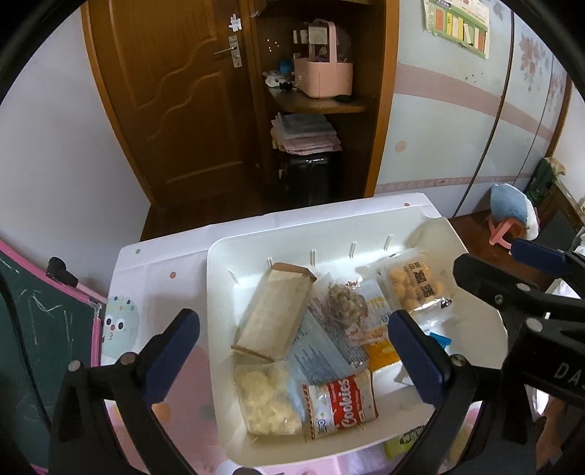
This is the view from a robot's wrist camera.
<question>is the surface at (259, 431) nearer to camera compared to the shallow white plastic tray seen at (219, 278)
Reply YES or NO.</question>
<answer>YES</answer>
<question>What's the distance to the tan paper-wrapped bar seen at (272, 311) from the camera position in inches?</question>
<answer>9.9 in</answer>
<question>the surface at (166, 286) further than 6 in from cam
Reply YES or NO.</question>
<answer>YES</answer>
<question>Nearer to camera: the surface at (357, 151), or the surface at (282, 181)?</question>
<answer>the surface at (357, 151)</answer>
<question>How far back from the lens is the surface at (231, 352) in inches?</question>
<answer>8.8 in</answer>
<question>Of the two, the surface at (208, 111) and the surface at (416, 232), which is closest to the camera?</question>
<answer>the surface at (416, 232)</answer>
